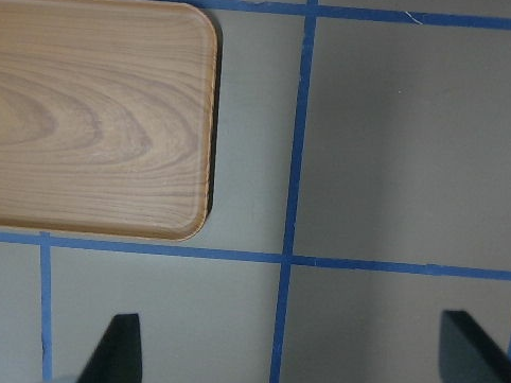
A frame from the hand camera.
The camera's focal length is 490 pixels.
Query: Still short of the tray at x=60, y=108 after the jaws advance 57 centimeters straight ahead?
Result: No.
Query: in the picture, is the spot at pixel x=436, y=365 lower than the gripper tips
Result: Yes.
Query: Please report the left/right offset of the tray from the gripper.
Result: 19.2 centimeters left.
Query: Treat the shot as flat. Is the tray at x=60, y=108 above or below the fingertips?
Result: Above.
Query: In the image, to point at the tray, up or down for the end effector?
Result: Up.
